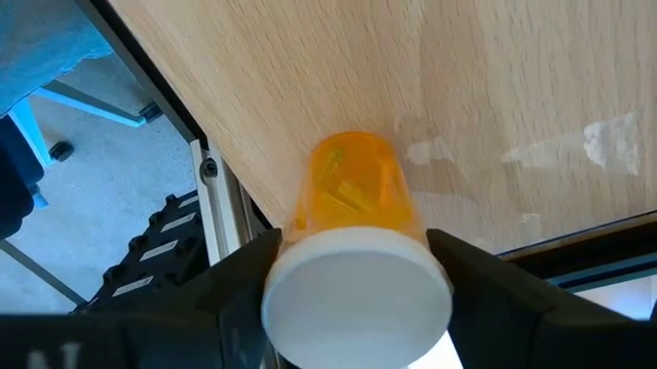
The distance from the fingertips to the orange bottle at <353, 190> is 2.4 centimeters.
